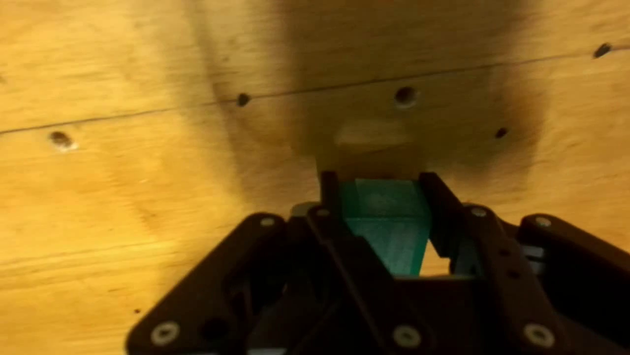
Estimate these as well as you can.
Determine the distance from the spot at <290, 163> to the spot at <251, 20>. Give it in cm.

6.4 cm

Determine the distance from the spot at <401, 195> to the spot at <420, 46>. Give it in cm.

6.1 cm

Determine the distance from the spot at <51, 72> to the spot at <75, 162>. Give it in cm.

4.4 cm

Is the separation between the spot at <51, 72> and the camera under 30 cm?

yes

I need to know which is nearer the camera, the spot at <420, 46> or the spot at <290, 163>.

the spot at <420, 46>

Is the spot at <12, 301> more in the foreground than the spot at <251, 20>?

no

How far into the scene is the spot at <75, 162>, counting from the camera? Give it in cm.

17.2 cm

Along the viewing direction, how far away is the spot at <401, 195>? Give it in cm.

15.6 cm

